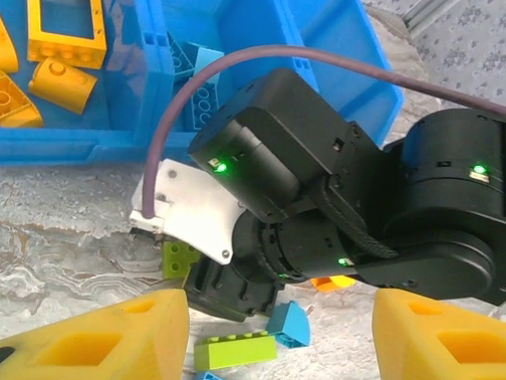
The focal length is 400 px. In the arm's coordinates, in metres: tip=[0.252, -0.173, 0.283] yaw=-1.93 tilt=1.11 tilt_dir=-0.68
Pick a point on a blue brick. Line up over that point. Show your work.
Blue brick: pixel (288, 325)
Spot straight below the gripper: (82, 377)
Offset right in the picture ≈ 0.160 m
Offset up in the picture ≈ 0.048 m
Picture right, in the arm's axes = (cos(yaw), sin(yaw)) = (cos(-1.93), sin(-1.93)) = (-0.352, -0.936)
Picture up, in the arm's axes = (-sin(yaw), cos(yaw)) = (0.936, -0.352)
Move = offset right × picture right + offset up × picture up = 0.160 × (-0.352, -0.936) + 0.048 × (0.936, -0.352) = (-0.011, -0.167) m
Goal = tip + move = (0.252, -0.173) + (-0.011, -0.167) = (0.241, -0.340) m
Length of the move = √((-0.011)² + (-0.167)²) = 0.167 m
Already lined up (within 0.02 m)? 0.167 ≥ 0.02, so no
